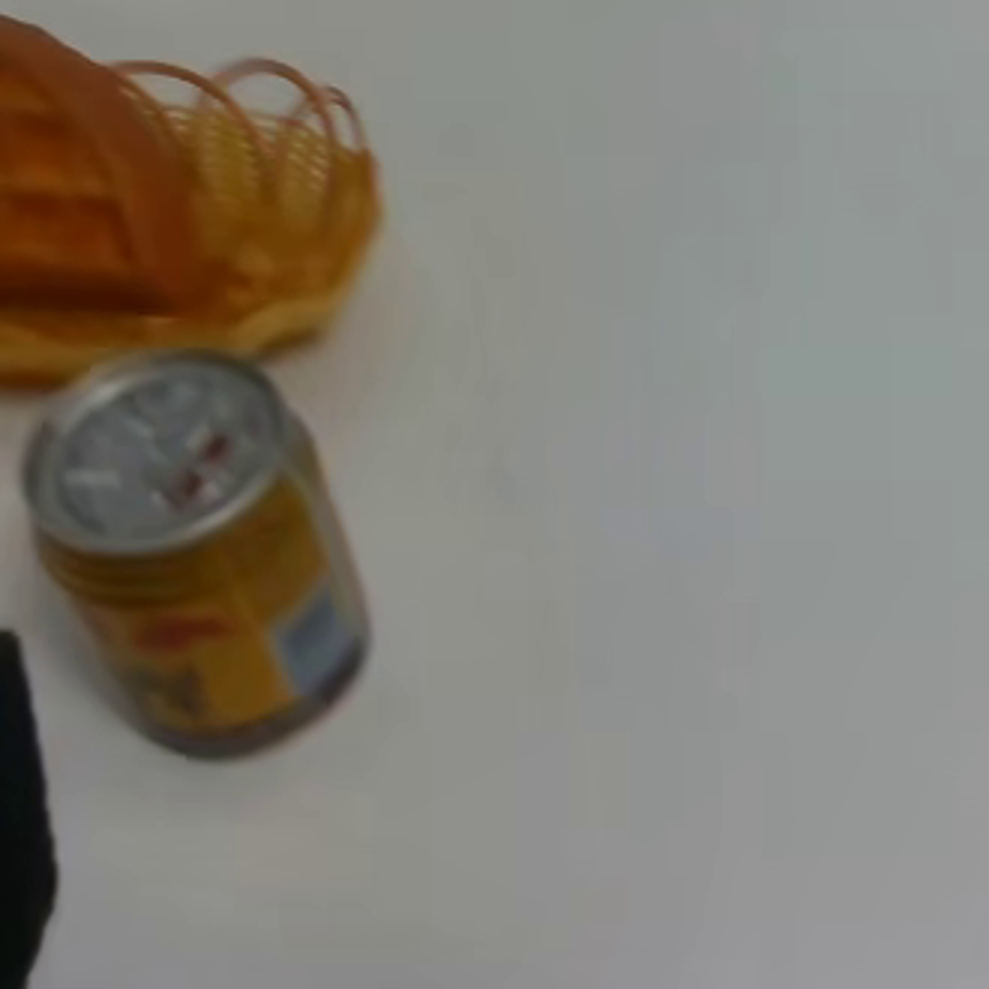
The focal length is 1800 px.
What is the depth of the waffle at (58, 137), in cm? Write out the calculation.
True span ~ 7.8 cm
Endpoints: (58, 40), (58, 310)
Apparent span = 310 - 40 = 270 px
Distance = focal length * true span / apparent span = 1800 * 7.8 / 270 = 52.0 cm
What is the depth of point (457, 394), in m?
0.525
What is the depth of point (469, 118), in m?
0.608
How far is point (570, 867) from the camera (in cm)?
42.4
